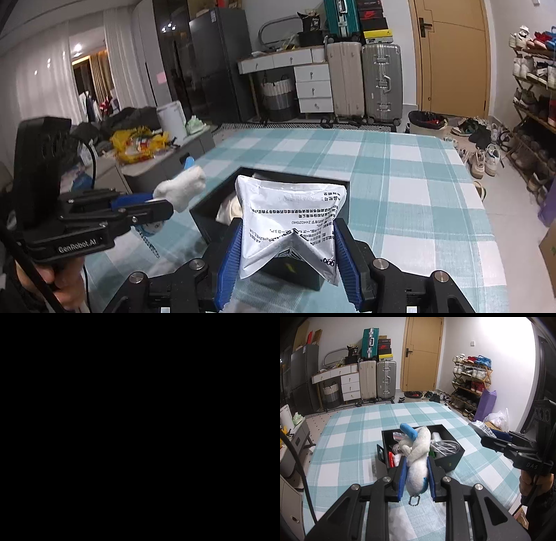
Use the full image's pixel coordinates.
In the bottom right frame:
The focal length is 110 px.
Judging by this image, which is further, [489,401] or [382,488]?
[489,401]

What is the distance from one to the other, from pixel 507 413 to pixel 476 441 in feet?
3.537

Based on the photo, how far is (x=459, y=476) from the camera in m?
0.248

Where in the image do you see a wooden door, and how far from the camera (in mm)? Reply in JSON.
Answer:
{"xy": [423, 353], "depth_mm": 1942}

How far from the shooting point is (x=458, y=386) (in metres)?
1.593

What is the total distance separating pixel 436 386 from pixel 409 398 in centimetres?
163.3

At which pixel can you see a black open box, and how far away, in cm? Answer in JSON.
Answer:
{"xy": [454, 460], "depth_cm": 23.4}

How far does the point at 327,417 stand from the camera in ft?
4.055

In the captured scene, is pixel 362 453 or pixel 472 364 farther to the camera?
pixel 472 364

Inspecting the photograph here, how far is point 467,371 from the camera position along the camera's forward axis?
1295mm

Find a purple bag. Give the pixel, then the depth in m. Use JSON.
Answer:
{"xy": [487, 404], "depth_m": 1.160}

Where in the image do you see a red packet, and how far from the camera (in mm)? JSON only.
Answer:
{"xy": [391, 459], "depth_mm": 227}

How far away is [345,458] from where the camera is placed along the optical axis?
253 mm

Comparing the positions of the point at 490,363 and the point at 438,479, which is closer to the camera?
the point at 438,479

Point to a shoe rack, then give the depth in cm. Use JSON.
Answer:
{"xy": [471, 382], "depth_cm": 134.9}

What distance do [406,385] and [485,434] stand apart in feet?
8.065

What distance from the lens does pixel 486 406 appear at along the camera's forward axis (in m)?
1.172

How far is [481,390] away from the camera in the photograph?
1206mm

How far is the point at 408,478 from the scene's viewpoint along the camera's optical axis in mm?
103

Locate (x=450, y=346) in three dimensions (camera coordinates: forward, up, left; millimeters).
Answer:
(1736, 1947, -742)

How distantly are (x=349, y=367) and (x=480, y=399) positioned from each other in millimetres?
2098

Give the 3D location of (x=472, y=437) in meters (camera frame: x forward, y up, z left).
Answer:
(0.404, -0.024, -0.234)
